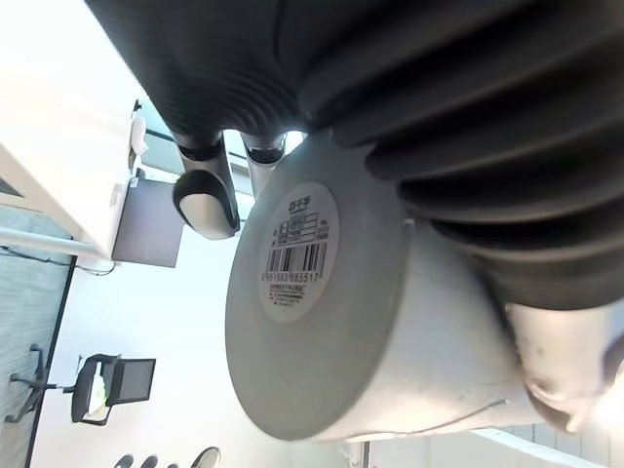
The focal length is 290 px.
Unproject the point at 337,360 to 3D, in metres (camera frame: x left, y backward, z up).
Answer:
(-0.004, -0.068, -0.027)

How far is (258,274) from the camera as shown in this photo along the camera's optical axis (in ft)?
0.330

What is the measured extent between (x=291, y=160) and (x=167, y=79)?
0.043m

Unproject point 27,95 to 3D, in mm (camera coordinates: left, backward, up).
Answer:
(290, -286, 146)

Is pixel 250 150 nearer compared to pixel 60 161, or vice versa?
pixel 250 150

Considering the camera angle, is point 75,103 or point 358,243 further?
point 75,103

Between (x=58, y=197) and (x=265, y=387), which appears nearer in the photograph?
(x=265, y=387)

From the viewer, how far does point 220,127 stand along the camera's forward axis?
0.093 m

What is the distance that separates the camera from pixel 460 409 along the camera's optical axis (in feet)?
0.259

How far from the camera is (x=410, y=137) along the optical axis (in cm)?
6.0

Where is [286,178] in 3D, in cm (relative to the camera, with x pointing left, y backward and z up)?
(1.2, -10.3, 2.2)

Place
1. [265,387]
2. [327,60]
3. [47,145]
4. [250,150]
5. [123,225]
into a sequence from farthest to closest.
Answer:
[123,225] > [47,145] > [250,150] > [265,387] > [327,60]

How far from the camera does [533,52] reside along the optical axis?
0.044 m

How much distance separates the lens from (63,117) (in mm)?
377

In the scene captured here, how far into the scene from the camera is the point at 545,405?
3.24 inches

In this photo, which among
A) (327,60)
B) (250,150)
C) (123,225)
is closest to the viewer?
(327,60)

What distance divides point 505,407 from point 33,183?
48.3 cm

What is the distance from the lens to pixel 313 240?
0.276ft

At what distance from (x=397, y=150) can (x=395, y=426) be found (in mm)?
65

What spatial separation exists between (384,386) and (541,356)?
1.61 inches

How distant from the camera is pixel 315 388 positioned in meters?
0.070

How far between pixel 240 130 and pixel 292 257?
0.146 feet
